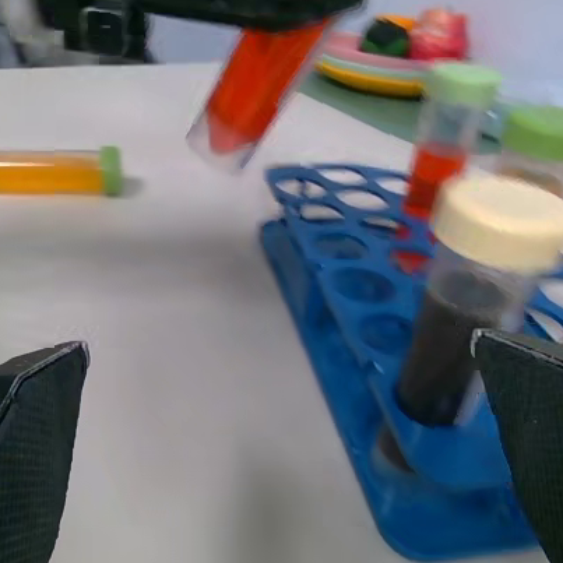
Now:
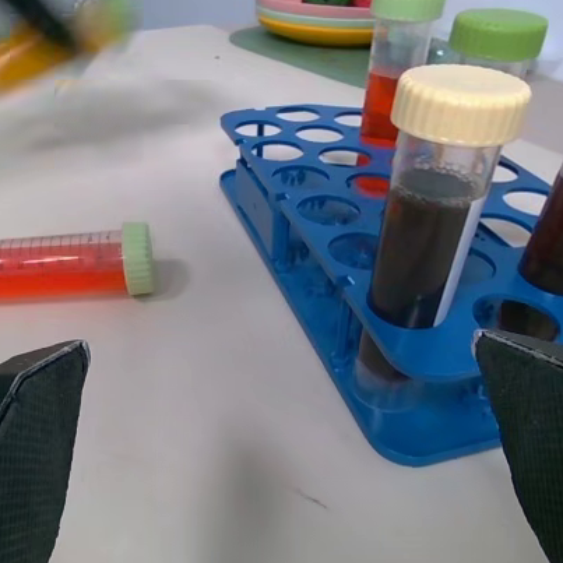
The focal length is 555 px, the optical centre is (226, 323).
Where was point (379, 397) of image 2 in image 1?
[392, 485]
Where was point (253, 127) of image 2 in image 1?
[296, 184]
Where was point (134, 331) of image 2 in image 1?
[159, 383]
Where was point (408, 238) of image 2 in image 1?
[437, 341]
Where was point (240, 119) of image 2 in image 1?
[285, 174]
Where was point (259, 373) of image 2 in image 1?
[276, 442]
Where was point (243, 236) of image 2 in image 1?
[276, 292]
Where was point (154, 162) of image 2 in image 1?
[197, 204]
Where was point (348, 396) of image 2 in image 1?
[363, 477]
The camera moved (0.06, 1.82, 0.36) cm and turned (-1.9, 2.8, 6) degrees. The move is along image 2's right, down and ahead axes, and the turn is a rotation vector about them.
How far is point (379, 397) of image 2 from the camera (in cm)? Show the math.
Match in image 1: (392, 485)
Lens distortion: small
Corrected for the turn = (392, 485) rotated by (1.9, -2.8, -6) degrees = (376, 447)
Disparity in y = 447 - 397 = 50 px
Pixels from centre = 447 - 323 = 124 px
Depth = (focal length * move down - pixels from centre * move ahead) / disparity = (555 * 1.82 - 124 * 0.36) / 50 = (1010.1 - 44.64) / 50 = 965.46 / 50 = 19.3 cm
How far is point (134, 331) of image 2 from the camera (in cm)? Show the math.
Match in image 1: (159, 383)
Lens distortion: small
Corrected for the turn = (159, 383) rotated by (1.9, -2.8, -6) degrees = (137, 373)
Disparity in y = 373 - 331 = 42 px
Pixels from centre = 373 - 323 = 50 px
Depth = (focal length * move down - pixels from centre * move ahead) / disparity = (555 * 1.82 - 50 * 0.36) / 42 = (1010.1 - 18) / 42 = 992.1 / 42 = 23.6 cm
